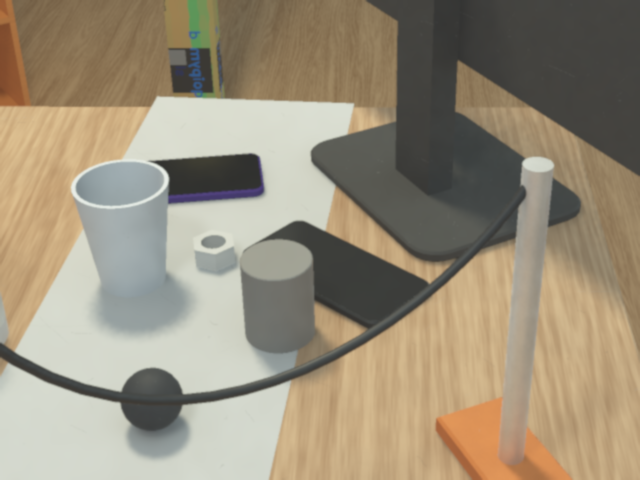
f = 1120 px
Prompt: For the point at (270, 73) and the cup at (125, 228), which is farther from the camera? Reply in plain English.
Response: In this photo, of the point at (270, 73) and the cup at (125, 228), the more distant one is the point at (270, 73).

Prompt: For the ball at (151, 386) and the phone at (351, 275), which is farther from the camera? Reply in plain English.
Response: In this photo, of the ball at (151, 386) and the phone at (351, 275), the more distant one is the phone.

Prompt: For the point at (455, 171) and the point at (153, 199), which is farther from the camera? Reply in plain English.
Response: In this photo, of the point at (455, 171) and the point at (153, 199), the more distant one is the point at (455, 171).

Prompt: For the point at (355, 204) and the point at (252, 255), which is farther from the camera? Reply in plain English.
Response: In this photo, of the point at (355, 204) and the point at (252, 255), the more distant one is the point at (355, 204).

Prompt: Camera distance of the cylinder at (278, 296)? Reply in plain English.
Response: The cylinder at (278, 296) appears at a camera distance of 78.8 centimetres.

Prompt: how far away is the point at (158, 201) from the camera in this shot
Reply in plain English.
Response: Measured from the camera, the point at (158, 201) is 84.0 centimetres away.

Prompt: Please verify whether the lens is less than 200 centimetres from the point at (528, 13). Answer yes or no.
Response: Yes.

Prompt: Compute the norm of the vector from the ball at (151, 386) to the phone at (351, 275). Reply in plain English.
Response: A straight line from the ball at (151, 386) to the phone at (351, 275) would be 21.5 centimetres long.

